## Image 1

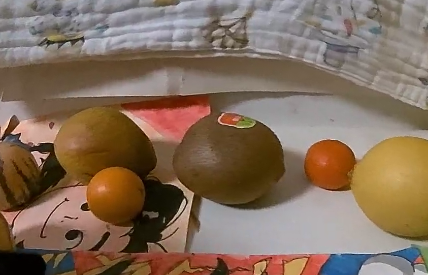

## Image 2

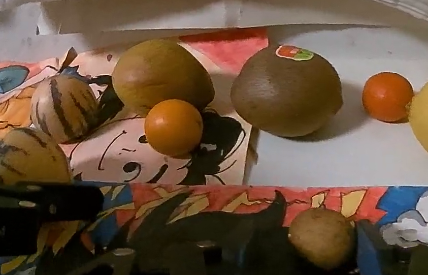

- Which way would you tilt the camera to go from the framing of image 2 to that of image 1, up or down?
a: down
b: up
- b
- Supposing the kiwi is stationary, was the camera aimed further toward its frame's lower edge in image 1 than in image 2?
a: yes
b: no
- b
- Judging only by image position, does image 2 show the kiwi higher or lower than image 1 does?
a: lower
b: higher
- b
